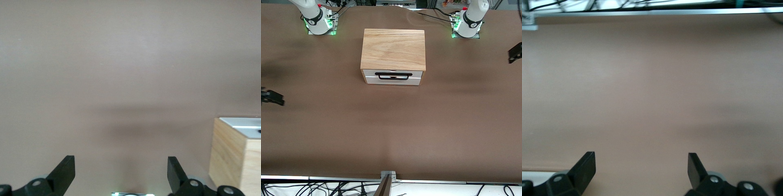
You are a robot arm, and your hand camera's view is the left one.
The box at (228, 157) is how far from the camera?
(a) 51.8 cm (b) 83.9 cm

(a)

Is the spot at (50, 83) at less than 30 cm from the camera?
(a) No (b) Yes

(a)

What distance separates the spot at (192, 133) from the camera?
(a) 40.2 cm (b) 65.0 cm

(b)

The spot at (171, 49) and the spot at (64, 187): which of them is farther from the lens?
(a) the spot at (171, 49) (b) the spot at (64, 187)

(a)

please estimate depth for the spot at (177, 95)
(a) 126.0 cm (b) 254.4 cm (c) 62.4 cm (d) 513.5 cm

(c)

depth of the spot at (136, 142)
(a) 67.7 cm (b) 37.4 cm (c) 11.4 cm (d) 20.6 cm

(a)

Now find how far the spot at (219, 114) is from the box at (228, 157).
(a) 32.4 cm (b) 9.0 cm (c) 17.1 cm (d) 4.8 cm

(c)

